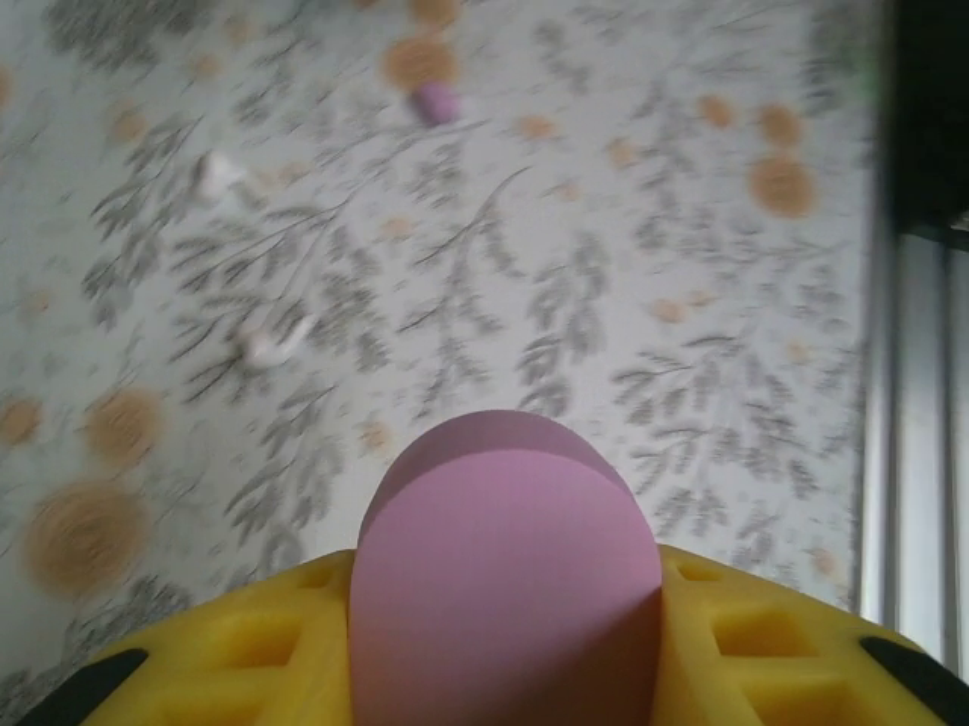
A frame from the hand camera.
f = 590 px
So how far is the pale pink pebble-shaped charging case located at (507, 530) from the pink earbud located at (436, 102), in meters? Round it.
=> Approx. 0.26 m
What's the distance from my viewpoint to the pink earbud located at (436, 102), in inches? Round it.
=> Approx. 11 in
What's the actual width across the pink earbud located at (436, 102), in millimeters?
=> Approx. 19 mm
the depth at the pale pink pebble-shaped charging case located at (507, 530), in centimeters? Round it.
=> Approx. 7 cm
